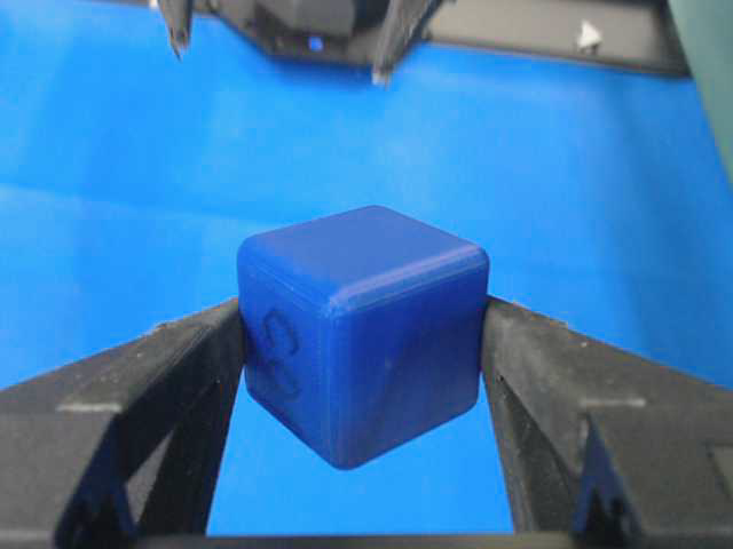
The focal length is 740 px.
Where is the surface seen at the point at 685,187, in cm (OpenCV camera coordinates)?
(26.9, -8.1, 61.9)

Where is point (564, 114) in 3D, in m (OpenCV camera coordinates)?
(0.175, -0.148, 0.648)

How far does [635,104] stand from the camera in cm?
67.0

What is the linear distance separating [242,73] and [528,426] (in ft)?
1.821

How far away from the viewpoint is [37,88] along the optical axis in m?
0.577

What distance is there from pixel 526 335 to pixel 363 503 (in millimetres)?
334

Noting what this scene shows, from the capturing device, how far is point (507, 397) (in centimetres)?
12.8

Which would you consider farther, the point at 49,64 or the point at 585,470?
the point at 49,64

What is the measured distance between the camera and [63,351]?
45.2 centimetres

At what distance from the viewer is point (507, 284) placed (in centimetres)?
54.1

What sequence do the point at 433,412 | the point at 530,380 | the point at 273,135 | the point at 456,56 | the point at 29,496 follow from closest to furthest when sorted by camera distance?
the point at 29,496, the point at 530,380, the point at 433,412, the point at 273,135, the point at 456,56

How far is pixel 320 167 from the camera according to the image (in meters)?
0.580

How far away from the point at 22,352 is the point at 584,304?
377mm

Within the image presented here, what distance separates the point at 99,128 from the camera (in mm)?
564

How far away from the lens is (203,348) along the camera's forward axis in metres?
0.125

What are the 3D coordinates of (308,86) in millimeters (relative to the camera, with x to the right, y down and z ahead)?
(-46, -168, 629)

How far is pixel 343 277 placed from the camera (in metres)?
0.127

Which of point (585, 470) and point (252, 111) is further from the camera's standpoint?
point (252, 111)

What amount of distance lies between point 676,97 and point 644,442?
685 millimetres

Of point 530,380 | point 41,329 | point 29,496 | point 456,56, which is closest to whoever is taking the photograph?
point 29,496

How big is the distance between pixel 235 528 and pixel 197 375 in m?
0.314

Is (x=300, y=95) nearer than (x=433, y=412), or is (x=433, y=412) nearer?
(x=433, y=412)

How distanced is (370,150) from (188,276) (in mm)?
187
